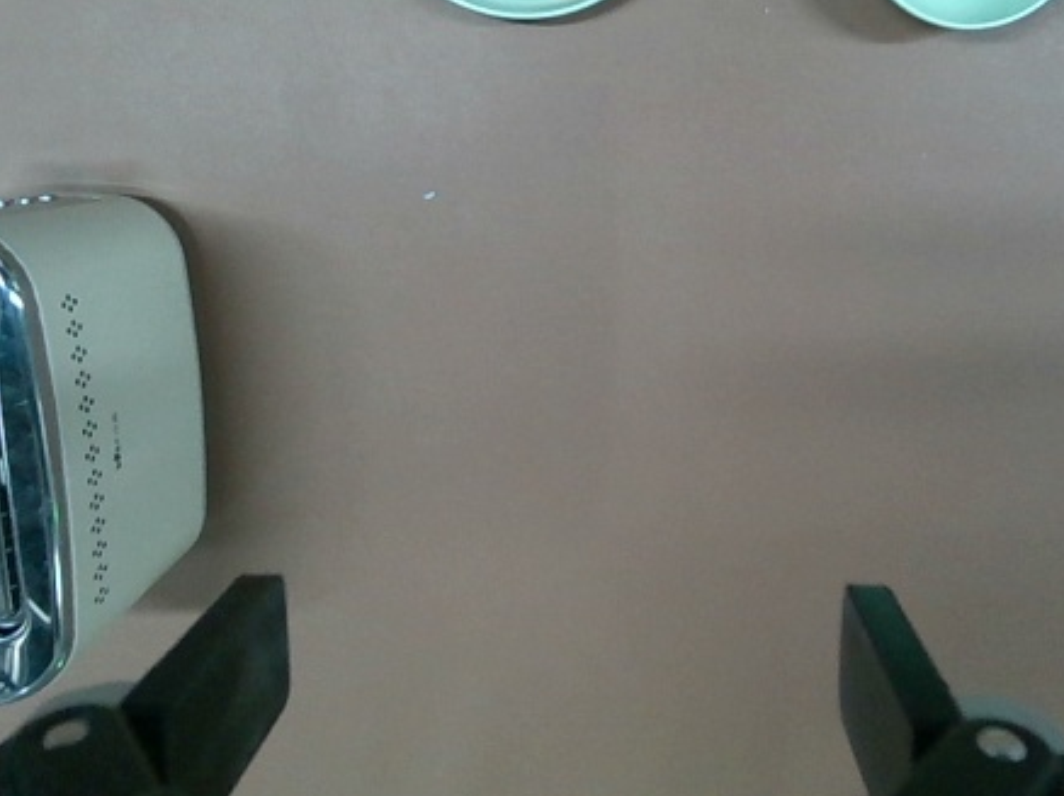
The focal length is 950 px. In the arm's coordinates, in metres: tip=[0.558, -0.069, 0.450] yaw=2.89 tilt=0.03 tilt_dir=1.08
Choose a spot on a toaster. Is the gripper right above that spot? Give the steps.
Toaster: pixel (20, 372)
Spot straight below the gripper: (615, 291)
Error right in the image ≈ -0.281 m
Error up in the image ≈ -0.011 m
Image right, in the arm's axes = (cos(yaw), sin(yaw)) = (cos(2.89), sin(2.89)) = (-0.969, 0.249)
Image up, in the arm's axes = (-sin(yaw), cos(yaw)) = (-0.249, -0.969)
Move = error right * image right + error up * image up = -0.281 * (-0.969, 0.249) + (-0.011) * (-0.249, -0.969) = (0.275, -0.059) m
Target = tip + move = (0.558, -0.069) + (0.275, -0.059) = (0.833, -0.128) m
Distance to move = sqrt(0.275^2 + (-0.059)^2) = 0.281 m
Lined up (within 0.02 m)? 0.281 >= 0.02, so no
